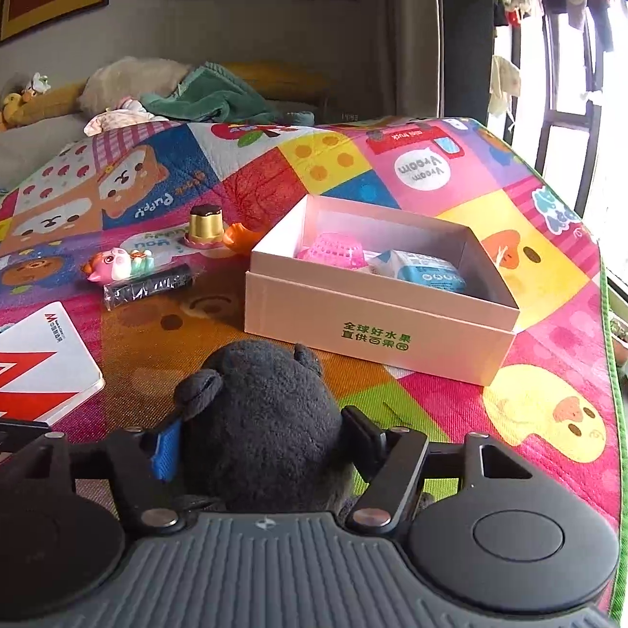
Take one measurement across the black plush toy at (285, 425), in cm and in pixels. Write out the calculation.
Actual span ≈ 5.2 cm
Edges: (183, 425), (342, 426)
Span in the image = sqrt((342 - 183)^2 + (426 - 425)^2) = 159 px
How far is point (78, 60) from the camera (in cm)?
102.3
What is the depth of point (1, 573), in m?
0.034
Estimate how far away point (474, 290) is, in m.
0.296
